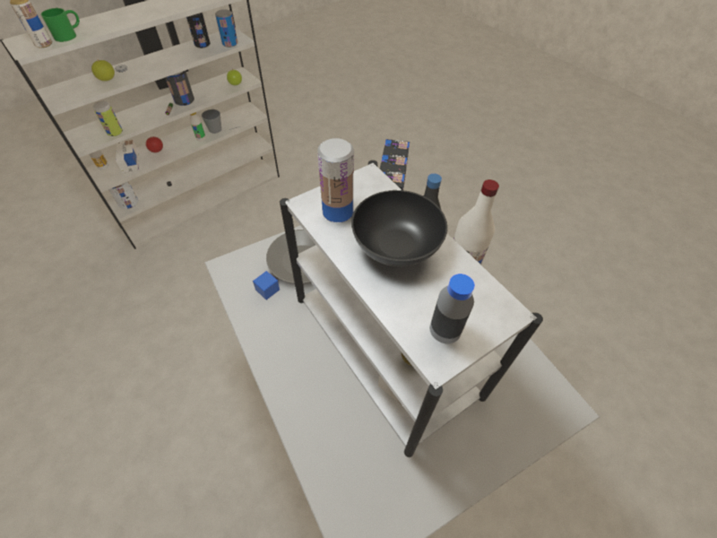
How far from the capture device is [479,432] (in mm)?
818

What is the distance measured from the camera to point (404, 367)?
2.364 ft

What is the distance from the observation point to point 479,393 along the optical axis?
33.49 inches

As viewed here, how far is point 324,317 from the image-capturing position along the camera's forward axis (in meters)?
0.950

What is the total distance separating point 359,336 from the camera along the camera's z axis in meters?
0.754

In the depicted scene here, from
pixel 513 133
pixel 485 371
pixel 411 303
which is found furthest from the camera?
pixel 513 133

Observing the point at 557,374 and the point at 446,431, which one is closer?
the point at 446,431

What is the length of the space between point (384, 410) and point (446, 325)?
14.01 inches

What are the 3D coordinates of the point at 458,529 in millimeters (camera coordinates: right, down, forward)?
(325, 847, 1385)

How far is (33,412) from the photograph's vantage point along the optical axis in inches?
62.59

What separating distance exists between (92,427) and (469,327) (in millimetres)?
1567

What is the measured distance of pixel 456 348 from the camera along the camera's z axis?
0.576 m

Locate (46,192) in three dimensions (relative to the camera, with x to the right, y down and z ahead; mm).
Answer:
(-1680, -412, 2291)

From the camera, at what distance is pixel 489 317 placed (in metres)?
0.606

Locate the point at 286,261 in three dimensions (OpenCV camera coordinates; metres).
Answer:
(-0.179, -0.019, 1.055)

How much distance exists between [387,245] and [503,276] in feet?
4.806

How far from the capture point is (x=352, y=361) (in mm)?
888

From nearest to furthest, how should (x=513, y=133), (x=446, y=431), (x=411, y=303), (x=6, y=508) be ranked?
(x=411, y=303) → (x=446, y=431) → (x=6, y=508) → (x=513, y=133)

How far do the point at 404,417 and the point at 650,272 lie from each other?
1.792 metres

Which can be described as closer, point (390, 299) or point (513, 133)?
point (390, 299)

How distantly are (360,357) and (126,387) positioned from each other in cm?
121.1

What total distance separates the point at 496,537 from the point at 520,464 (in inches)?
31.07
